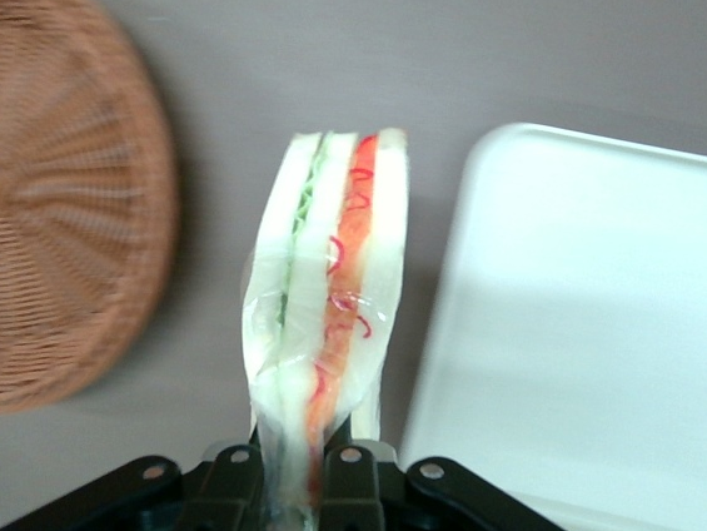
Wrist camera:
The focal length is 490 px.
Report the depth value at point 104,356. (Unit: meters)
0.300 meters
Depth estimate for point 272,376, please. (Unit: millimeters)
132 millimeters
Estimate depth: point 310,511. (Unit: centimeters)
11.8 centimeters
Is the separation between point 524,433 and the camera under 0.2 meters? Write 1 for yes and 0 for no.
0
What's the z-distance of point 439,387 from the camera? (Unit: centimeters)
33.6 centimeters
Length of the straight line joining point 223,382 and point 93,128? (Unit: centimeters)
19.5 centimeters
